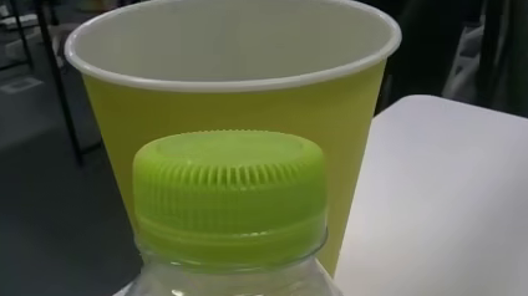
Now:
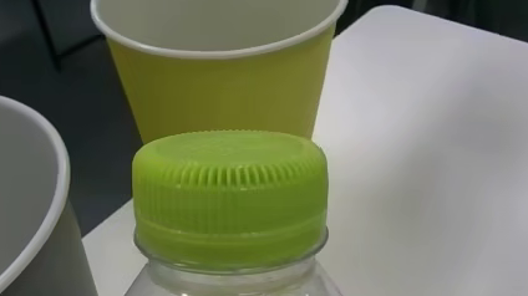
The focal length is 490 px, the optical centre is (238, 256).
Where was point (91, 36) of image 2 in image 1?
hidden
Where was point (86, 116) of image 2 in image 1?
[102, 209]
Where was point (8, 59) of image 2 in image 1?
[32, 153]
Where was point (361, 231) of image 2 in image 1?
out of view
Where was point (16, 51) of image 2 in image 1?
[42, 147]
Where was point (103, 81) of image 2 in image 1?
hidden
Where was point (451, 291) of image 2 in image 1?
out of view
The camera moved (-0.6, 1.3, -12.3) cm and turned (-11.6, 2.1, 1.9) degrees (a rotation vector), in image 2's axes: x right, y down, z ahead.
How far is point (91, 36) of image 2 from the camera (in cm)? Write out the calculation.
Same point in image 1: hidden, so can't triangulate
Depth by eye: about 222.7 cm
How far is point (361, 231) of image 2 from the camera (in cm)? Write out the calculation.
Same point in image 1: out of view, so can't triangulate
Depth by eye: about 52.7 cm
